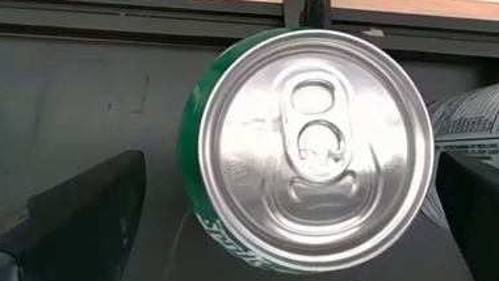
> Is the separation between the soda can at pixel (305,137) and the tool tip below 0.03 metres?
Yes
